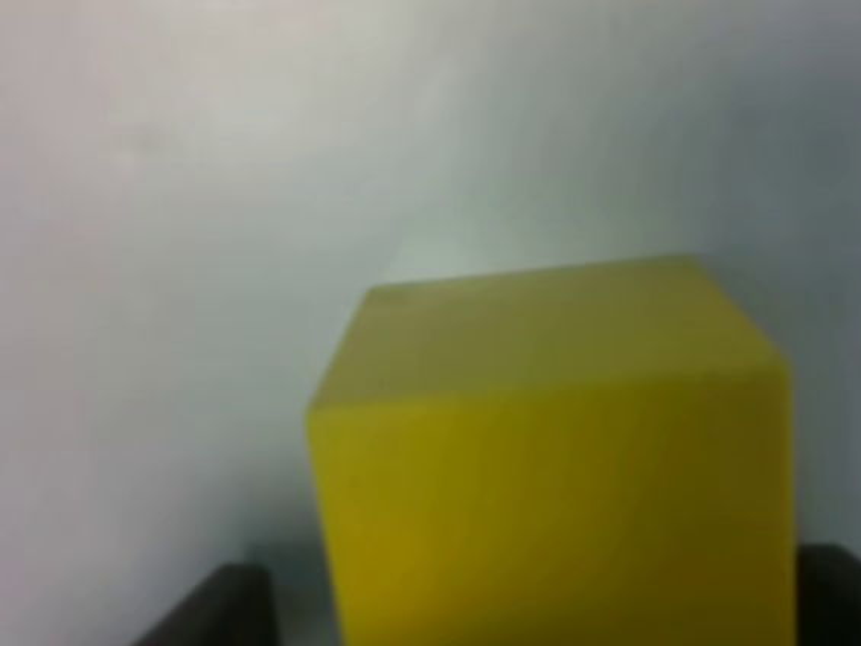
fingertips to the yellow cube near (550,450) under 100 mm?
yes
